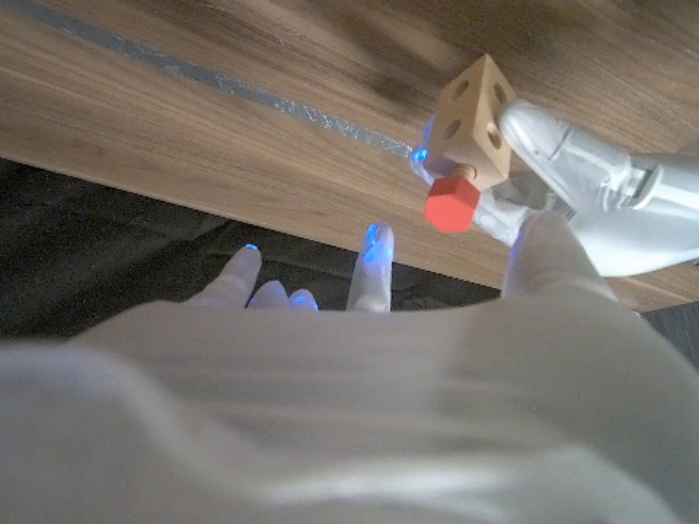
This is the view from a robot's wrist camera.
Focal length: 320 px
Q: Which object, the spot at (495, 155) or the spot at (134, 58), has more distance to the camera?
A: The spot at (134, 58), by depth.
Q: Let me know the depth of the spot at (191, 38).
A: Estimated at 291 mm.
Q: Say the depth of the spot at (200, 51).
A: Its depth is about 301 mm.
